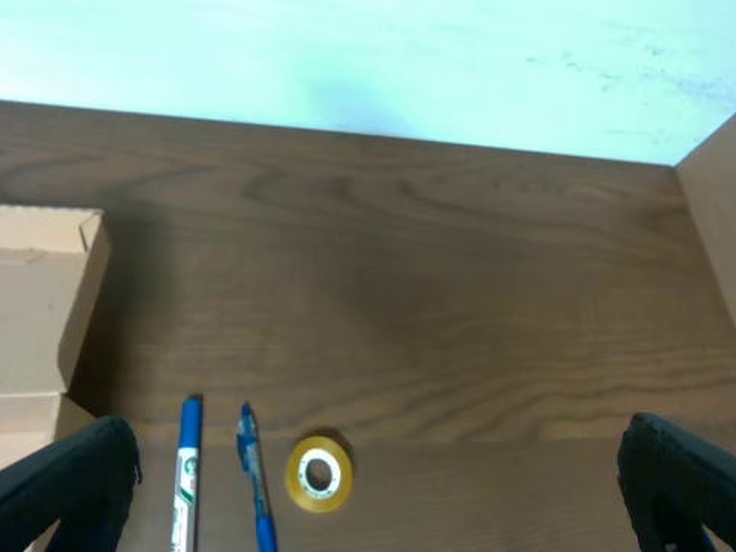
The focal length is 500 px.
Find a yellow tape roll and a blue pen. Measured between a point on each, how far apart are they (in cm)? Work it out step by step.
Yellow tape roll: at (319, 497), depth: about 39.2 cm
Blue pen: at (247, 436), depth: about 41.3 cm
Offset across the image: about 7.5 cm
Depth offset = 41.3 - 39.2 = 2.1 cm
Total distance = sqrt(offset across the image^2 + depth offset^2) = sqrt(7.5^2 + 2.1^2) = 7.8 cm
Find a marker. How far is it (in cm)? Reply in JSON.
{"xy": [189, 443], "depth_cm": 39.4}
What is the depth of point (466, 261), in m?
0.538
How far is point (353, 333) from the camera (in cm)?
47.6
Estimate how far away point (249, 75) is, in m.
0.510
